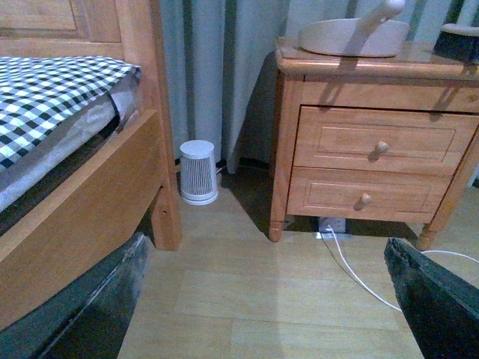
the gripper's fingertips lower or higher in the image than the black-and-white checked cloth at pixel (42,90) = lower
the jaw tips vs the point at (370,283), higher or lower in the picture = higher
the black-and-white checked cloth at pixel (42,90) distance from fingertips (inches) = 15.2
